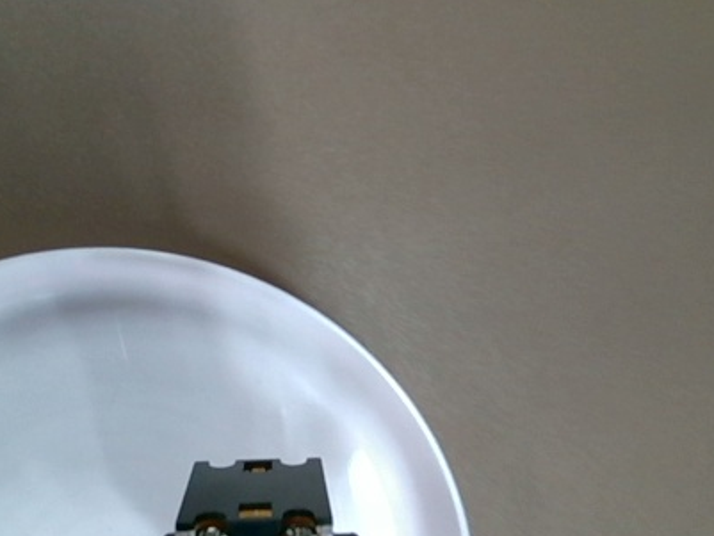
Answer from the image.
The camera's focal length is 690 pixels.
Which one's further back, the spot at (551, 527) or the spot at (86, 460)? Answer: the spot at (551, 527)
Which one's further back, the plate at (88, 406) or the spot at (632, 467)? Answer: the spot at (632, 467)
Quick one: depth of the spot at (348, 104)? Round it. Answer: about 19 centimetres
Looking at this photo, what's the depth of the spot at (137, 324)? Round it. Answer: about 17 centimetres
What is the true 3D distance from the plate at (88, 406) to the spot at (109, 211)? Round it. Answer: about 5 centimetres
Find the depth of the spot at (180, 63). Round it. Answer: about 18 centimetres
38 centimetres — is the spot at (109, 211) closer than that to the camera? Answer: yep
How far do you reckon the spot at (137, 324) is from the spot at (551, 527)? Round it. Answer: about 13 centimetres
